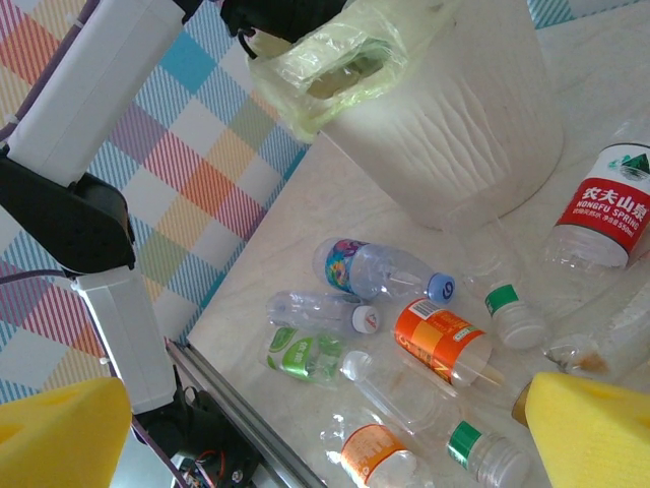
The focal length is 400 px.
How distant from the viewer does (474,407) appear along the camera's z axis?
1.223 feet

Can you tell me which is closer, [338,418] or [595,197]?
[595,197]

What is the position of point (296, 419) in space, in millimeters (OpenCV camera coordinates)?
(-31, 221, 505)

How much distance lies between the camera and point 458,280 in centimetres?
45.6

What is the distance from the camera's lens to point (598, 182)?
34.6cm

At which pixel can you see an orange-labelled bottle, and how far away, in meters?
[439, 339], 0.369 meters

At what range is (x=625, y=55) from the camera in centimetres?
48.0

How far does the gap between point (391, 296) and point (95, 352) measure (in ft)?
1.952

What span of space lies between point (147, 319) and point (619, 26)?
0.682 metres

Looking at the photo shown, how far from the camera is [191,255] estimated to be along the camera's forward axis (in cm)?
83.8

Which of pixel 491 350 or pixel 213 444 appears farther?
pixel 213 444

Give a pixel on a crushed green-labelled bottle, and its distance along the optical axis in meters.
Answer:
(300,351), 0.483 meters

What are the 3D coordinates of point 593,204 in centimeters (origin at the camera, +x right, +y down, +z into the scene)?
(23.4, -3.5, 33.8)

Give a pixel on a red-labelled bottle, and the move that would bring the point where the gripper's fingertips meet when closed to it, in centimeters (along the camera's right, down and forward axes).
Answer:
(609, 208), offset (24.0, -6.6, 23.7)

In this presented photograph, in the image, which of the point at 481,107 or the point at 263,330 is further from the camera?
the point at 263,330

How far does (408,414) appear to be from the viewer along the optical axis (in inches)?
16.09

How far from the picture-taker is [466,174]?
1.368 feet

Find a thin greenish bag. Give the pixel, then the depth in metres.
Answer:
(325, 61), 0.317 metres

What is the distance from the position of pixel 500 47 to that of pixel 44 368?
2.745 feet

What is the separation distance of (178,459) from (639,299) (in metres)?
0.573

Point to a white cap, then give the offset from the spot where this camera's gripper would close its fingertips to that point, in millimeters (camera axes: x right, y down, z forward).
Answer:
(366, 319), offset (53, 52, 378)

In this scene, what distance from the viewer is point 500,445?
0.998ft

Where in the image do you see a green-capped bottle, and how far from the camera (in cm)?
[513, 310], 35.3 cm
